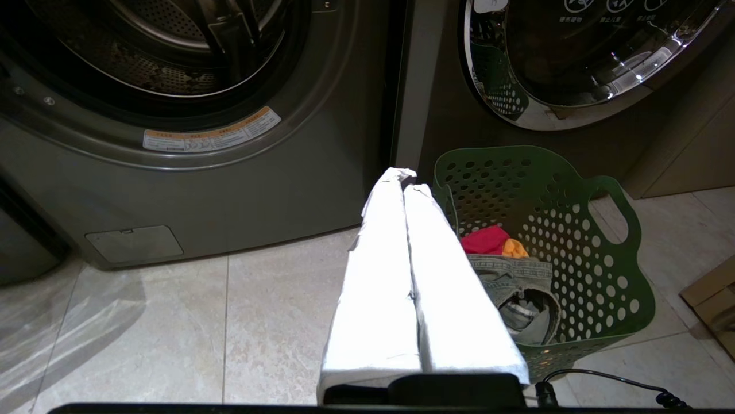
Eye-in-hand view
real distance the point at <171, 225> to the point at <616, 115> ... 971 mm
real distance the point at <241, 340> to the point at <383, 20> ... 657 mm
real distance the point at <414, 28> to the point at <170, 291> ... 734 mm
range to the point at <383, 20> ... 600 mm
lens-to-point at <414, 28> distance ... 603 mm
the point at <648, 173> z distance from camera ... 1004 mm
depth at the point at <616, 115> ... 800 mm
